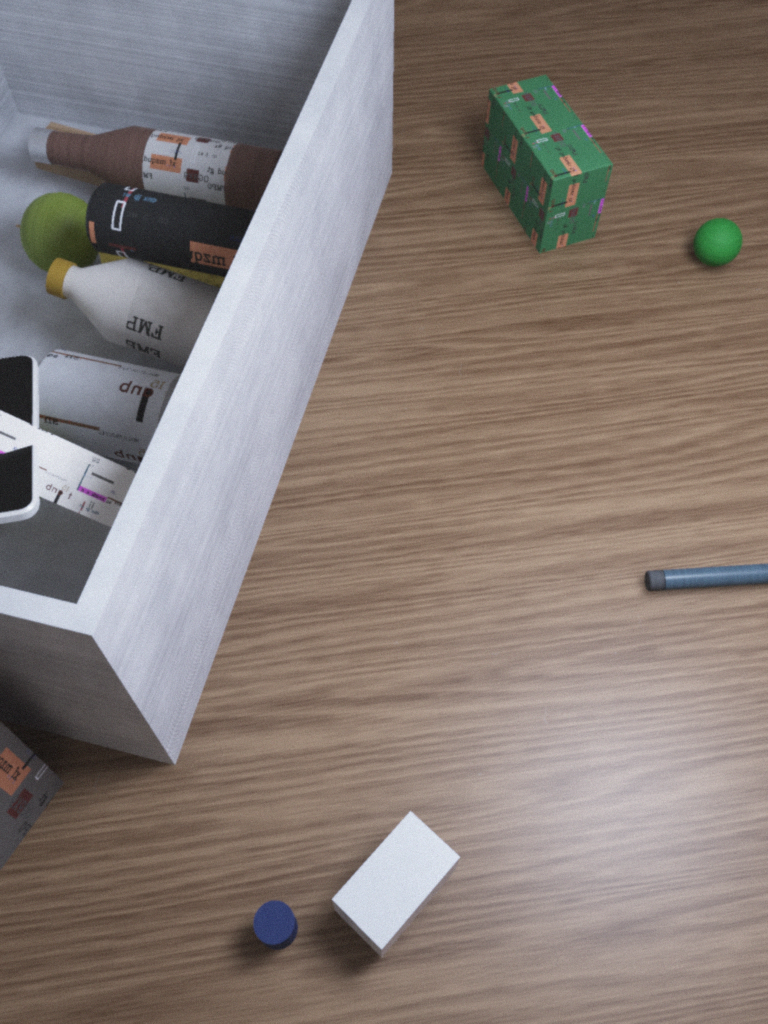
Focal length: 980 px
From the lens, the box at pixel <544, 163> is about 83.4cm away.
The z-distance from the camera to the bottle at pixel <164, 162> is 84.2cm.
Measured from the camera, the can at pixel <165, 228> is 73.0cm away.
